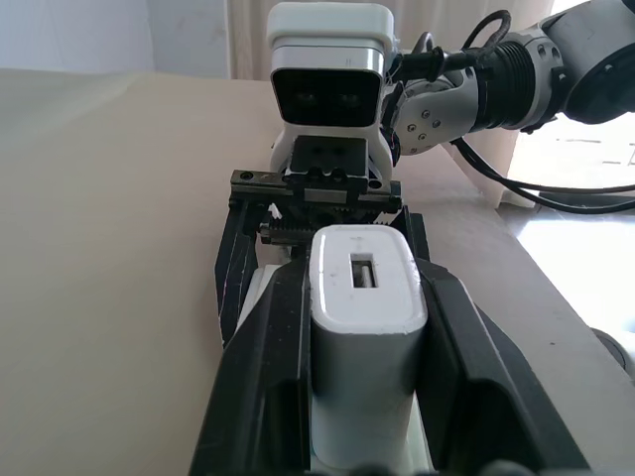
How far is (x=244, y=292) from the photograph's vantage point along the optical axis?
0.492 feet

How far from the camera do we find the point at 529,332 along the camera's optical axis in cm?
18.9

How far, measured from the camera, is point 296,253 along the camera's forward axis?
194 mm

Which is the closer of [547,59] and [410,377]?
[410,377]

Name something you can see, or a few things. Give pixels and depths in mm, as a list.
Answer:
- white charger (361, 297): 74 mm

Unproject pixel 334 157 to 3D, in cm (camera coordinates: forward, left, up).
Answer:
(17.8, -0.8, 3.7)

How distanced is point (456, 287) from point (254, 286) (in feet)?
0.289

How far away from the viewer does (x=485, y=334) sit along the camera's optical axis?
0.066 meters

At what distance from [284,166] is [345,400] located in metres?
0.150

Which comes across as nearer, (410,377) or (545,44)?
(410,377)

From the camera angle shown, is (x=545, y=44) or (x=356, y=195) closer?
(x=356, y=195)

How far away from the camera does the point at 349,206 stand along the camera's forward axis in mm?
174

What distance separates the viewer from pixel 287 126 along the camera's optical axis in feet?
0.603

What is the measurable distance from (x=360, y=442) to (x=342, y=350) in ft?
0.096

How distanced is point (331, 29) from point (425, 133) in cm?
15.0

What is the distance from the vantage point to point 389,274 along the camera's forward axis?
0.256 ft

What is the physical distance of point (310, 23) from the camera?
12.7 cm

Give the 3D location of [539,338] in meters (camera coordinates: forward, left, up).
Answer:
(0.187, -0.108, -0.048)
